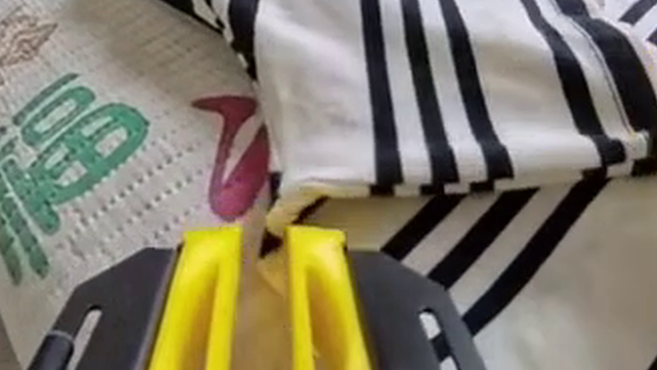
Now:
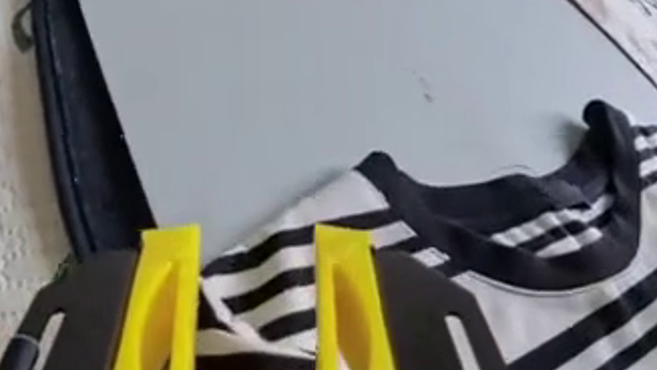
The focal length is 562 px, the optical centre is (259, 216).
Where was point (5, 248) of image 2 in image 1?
out of view
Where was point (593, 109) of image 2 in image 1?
out of view
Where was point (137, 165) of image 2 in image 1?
out of view
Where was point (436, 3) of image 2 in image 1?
out of view
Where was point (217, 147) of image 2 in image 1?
out of view
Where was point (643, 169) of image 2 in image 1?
out of view
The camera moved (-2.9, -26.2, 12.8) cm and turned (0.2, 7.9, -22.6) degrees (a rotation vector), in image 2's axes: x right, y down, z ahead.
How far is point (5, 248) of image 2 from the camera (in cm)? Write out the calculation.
Same point in image 1: out of view, so can't triangulate
Estimated depth ≈ 24.2 cm
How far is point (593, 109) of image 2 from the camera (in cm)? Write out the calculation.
Same point in image 1: out of view, so can't triangulate
Estimated depth ≈ 35.0 cm
